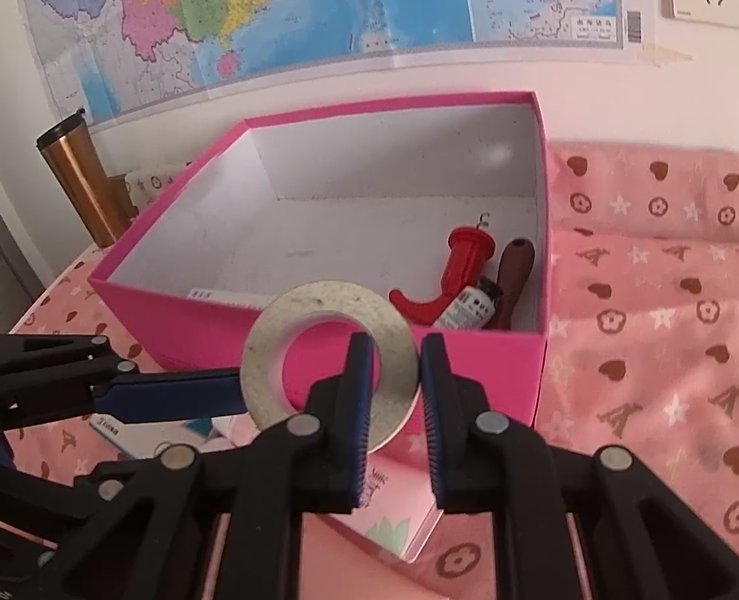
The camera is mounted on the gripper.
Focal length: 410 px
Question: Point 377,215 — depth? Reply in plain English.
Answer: Point 377,215 sits about 388 mm away.

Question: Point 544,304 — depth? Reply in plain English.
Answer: Point 544,304 sits about 145 mm away.

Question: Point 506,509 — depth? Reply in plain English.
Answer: Point 506,509 sits about 60 mm away.

